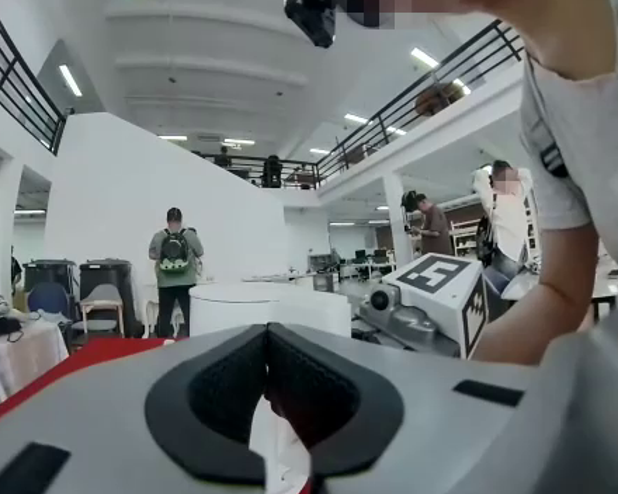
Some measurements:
Taking point (260, 208) as the reference, how far behind it is point (354, 156) in depth? In meters, please. Answer in JSON. Answer: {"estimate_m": 1.22}
Calculate the distance from point (260, 208) to point (323, 250). In meters, please. Answer in JSON. Answer: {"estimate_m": 2.73}
Please estimate how far point (128, 329) lies from point (259, 83). In meters, please. Answer in JSON. Answer: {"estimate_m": 5.18}
Is point (327, 84) farther from the camera than point (323, 250), or is it the other way around? Answer in JSON. Answer: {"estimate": "point (323, 250)"}
Which is the more distant of point (344, 242) and point (259, 83)? Answer in JSON. Answer: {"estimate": "point (344, 242)"}
How far is it from point (354, 156) over to point (344, 242)? In meters, please. Answer in JSON. Answer: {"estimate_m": 2.27}
